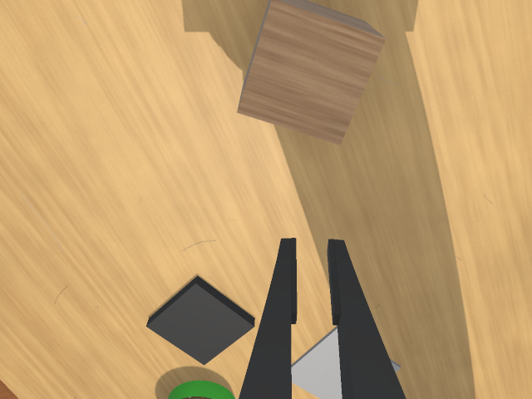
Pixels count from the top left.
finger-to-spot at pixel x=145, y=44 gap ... 0.160 m
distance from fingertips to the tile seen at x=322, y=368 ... 0.241 m
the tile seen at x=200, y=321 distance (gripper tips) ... 0.204 m
